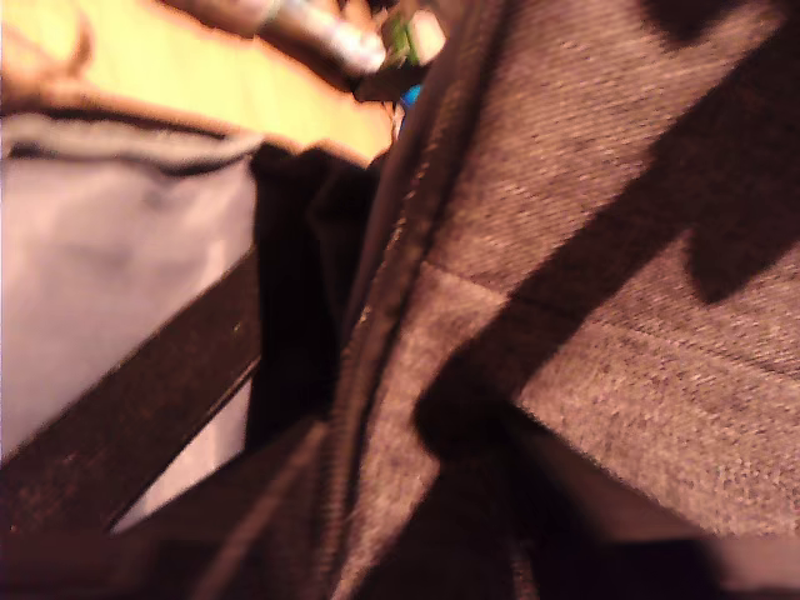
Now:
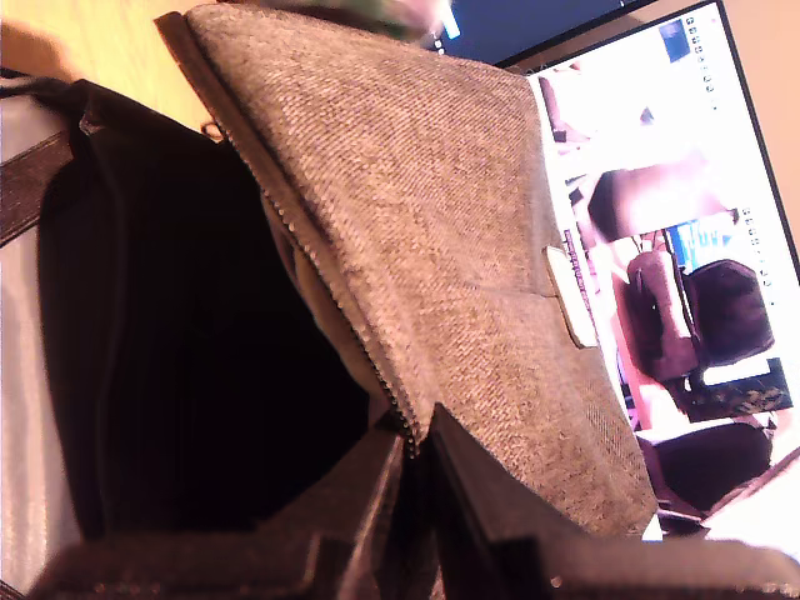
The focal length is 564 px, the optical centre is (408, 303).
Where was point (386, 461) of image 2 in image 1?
on the gripper
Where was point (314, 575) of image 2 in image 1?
on the gripper
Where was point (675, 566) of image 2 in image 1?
on the gripper
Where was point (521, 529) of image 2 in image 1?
on the gripper
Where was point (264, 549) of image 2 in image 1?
on the gripper
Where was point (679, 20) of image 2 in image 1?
out of view
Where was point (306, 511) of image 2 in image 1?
on the gripper
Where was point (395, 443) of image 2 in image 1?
on the gripper
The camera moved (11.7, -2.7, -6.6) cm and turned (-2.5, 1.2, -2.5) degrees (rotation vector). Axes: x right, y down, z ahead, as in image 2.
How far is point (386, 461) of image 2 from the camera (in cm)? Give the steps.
Same point in image 1: it moves with the camera, so can't triangulate
Estimated depth ≈ 10.0 cm
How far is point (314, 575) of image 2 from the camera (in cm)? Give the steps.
Same point in image 1: it moves with the camera, so can't triangulate
Estimated depth ≈ 5.3 cm
